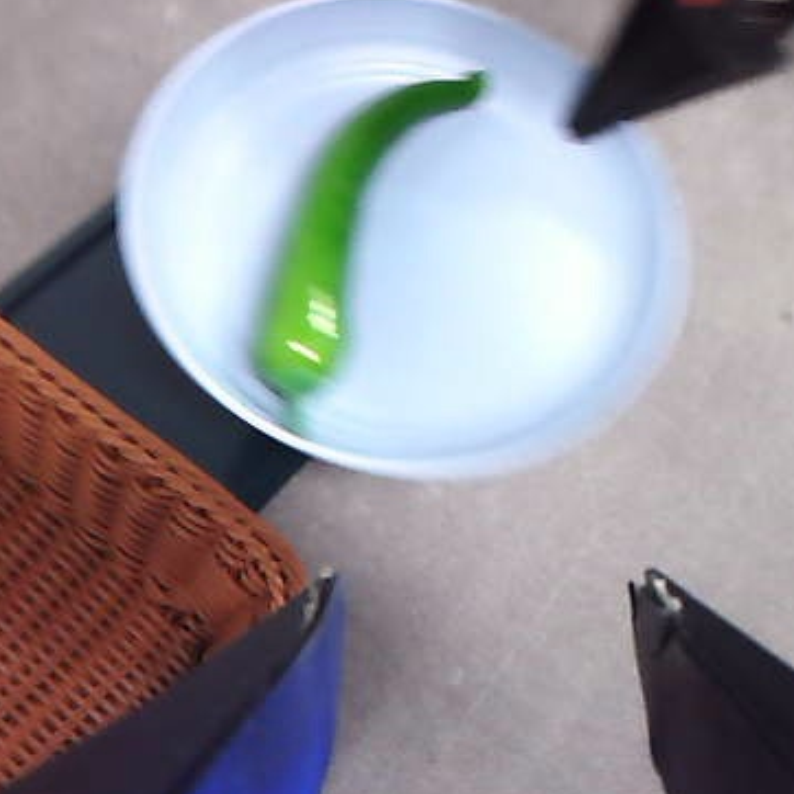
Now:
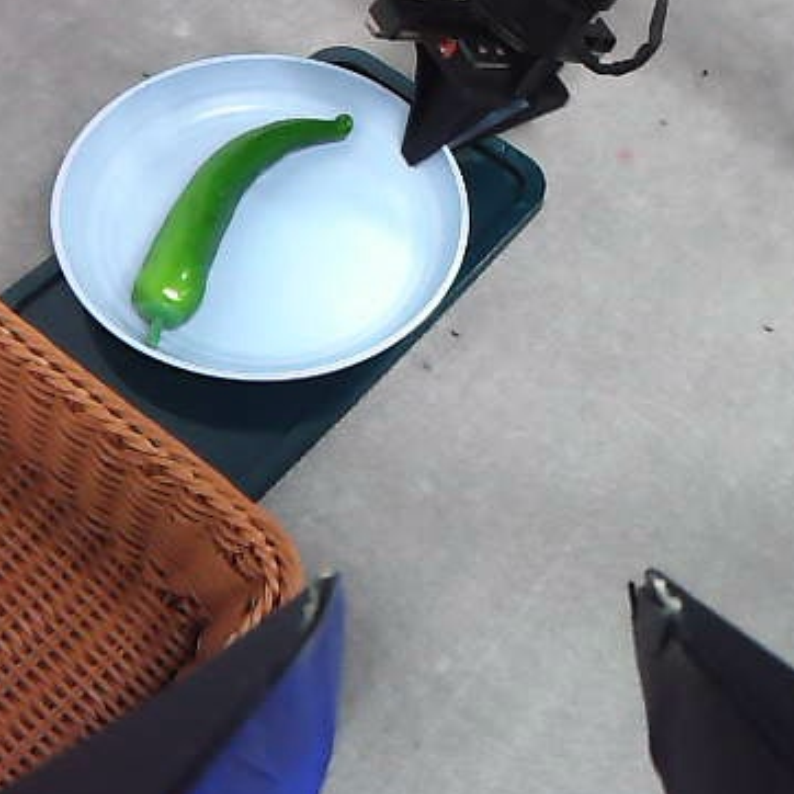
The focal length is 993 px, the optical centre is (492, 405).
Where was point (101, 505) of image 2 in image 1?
[99, 519]
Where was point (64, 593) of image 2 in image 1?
[63, 611]
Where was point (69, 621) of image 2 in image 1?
[68, 640]
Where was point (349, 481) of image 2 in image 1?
[356, 486]
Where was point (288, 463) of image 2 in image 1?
[292, 469]
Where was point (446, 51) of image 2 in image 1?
moved
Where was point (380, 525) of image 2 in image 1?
[389, 531]
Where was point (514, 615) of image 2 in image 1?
[529, 623]
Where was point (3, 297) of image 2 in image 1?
out of view
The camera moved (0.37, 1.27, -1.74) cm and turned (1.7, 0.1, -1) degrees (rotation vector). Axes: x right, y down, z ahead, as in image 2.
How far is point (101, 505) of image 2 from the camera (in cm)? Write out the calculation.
In image 1: (99, 519)
Lens distortion: small
Without the rotation = (99, 519) rotated by (-1.7, -0.1, 1) degrees = (93, 542)
Shift in y = 542 - 505 = 37 px
Pixels from centre = 542 - 405 = 137 px
Depth = (focal length × move down - pixels from centre × move ahead) / shift = (993 × 1.27 - 137 × (-1.74)) / 37 = (1261.11 - (-238.38)) / 37 = 1499.49 / 37 = 40.5 cm
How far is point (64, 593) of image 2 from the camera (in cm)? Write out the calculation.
In image 1: (63, 611)
Lens distortion: small
Without the rotation = (63, 611) rotated by (-1.7, -0.1, 1) degrees = (54, 634)
Shift in y = 634 - 593 = 41 px
Pixels from centre = 634 - 405 = 229 px
Depth = (focal length × move down - pixels from centre × move ahead) / shift = (993 × 1.27 - 229 × (-1.74)) / 41 = (1261.11 - (-398.46)) / 41 = 1659.57 / 41 = 40.5 cm
